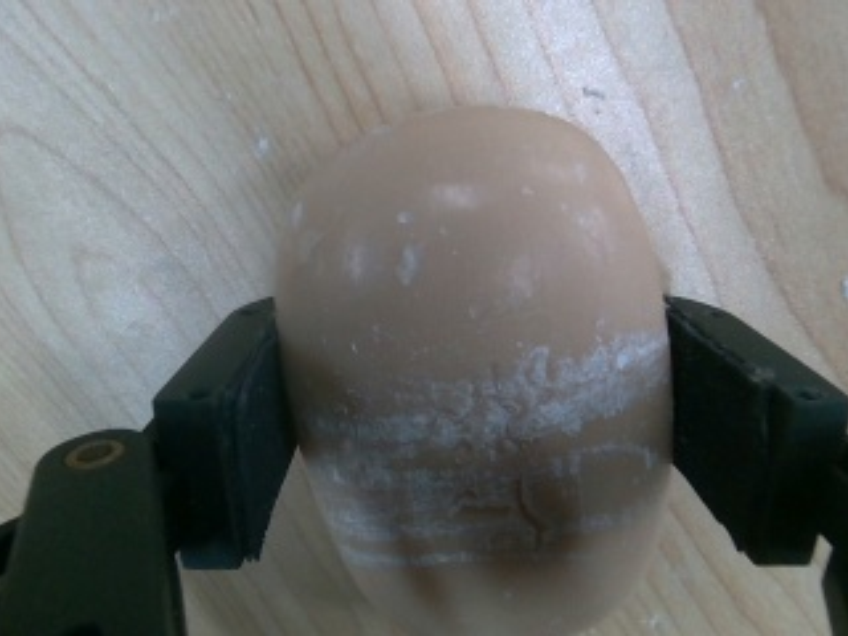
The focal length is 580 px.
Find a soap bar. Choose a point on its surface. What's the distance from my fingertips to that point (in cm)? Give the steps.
Where the fingertips would meet: pixel (489, 351), depth ~ 11.2 cm
Soap bar: pixel (470, 298), depth ~ 6.5 cm
Forward = object depth - fingertip depth = 6.5 - 11.2 = -4.7 cm
Right of the fingertips ~ -0.6 cm
Down from the fingertips ~ -0.9 cm
Distance = sqrt(forward**2 + right**2 + down**2) = sqrt((-4.7)**2 + (-0.6)**2 + (-0.9)**2) = 4.8 cm
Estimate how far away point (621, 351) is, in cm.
7.1
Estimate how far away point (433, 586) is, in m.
0.081
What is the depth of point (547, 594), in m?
0.080
